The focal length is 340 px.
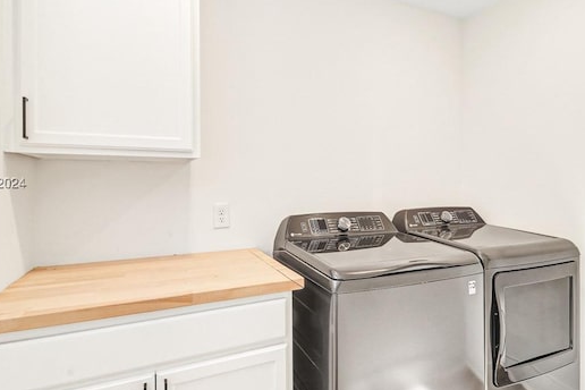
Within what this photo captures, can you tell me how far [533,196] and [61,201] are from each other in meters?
2.48

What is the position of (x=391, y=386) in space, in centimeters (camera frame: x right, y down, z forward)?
(39, 74, 132)

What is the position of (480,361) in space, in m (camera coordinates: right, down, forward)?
(0.82, 0.72, 1.47)

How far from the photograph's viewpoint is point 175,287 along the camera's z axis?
116 centimetres

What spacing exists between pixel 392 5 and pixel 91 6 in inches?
69.4

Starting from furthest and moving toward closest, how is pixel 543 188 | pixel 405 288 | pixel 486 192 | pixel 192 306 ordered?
pixel 486 192 > pixel 543 188 > pixel 405 288 > pixel 192 306

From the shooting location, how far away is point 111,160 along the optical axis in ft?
5.08

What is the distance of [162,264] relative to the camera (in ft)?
4.94

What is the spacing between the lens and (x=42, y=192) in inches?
58.0

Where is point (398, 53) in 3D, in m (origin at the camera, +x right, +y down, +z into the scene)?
(0.71, -0.94, 2.20)

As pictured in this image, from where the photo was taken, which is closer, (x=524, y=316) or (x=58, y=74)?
(x=58, y=74)

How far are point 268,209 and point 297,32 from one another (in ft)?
3.35

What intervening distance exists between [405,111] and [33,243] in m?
2.15

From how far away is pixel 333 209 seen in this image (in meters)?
2.04

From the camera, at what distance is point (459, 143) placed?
96.3 inches

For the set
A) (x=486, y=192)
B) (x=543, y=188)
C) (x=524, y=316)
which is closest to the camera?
(x=524, y=316)

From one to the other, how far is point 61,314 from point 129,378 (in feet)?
0.93

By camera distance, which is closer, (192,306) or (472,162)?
(192,306)

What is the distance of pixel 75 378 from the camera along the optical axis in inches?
39.2

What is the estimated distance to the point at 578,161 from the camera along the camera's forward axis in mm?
1744

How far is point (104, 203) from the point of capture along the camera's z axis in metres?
1.57

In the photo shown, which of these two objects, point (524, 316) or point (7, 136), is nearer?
point (7, 136)

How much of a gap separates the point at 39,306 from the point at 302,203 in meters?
1.27
